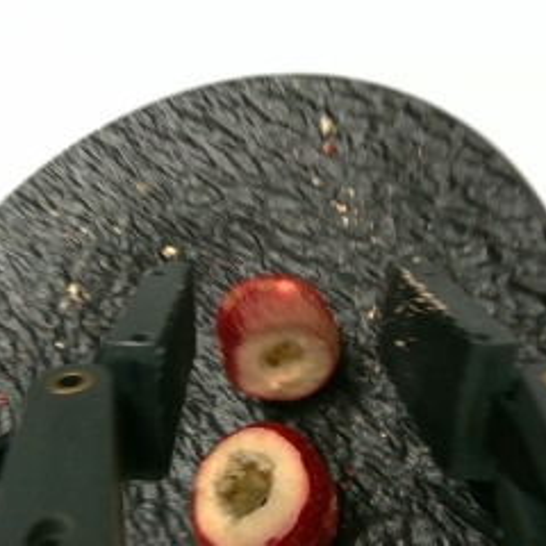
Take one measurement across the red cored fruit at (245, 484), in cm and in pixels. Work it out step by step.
Actual size ≈ 2.8 cm
Edges: (194, 484), (333, 484)
Size in pixels = 333 − 194 = 139 px
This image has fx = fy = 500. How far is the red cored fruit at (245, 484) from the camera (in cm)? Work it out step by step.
Depth = focal length × actual size ÷ size in pixels = 500 × 2.8 ÷ 139 = 10.1 cm
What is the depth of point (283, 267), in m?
0.150
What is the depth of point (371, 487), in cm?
10.6
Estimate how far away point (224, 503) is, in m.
0.098
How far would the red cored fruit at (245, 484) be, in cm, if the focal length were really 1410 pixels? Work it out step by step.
Depth = focal length × actual size ÷ size in pixels = 1410 × 2.8 ÷ 139 = 28.4 cm
